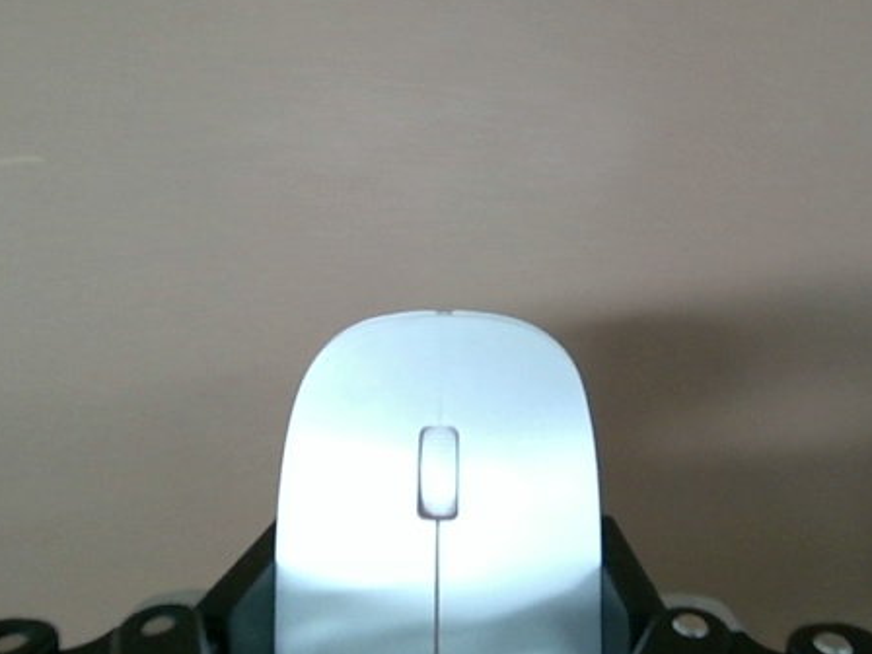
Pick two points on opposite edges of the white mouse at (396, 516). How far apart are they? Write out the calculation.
True size ≈ 5.8 cm
Edge pixels: (277, 516), (598, 516)
Size in the image = 598 - 277 = 321 px
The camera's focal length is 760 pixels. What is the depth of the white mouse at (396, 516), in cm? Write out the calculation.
Depth = focal length · true size / size in the image = 760 · 5.8 / 321 = 13.7 cm
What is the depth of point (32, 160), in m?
0.268
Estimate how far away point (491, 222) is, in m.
0.252
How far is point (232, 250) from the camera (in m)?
0.262
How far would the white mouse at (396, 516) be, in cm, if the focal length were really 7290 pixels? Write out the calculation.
Depth = focal length · true size / size in the image = 7290 · 5.8 / 321 = 131.7 cm
